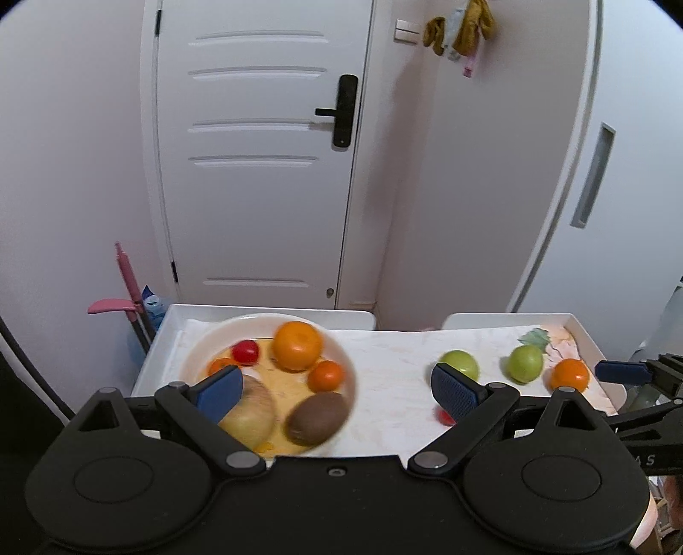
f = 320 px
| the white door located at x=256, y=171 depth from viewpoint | 110.1 centimeters |
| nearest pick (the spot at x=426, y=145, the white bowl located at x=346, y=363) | the white bowl located at x=346, y=363 |
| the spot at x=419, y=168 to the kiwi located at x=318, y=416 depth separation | 69.9 centimeters |
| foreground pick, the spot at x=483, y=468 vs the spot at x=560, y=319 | the spot at x=483, y=468 |
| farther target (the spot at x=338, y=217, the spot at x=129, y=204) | the spot at x=338, y=217 |
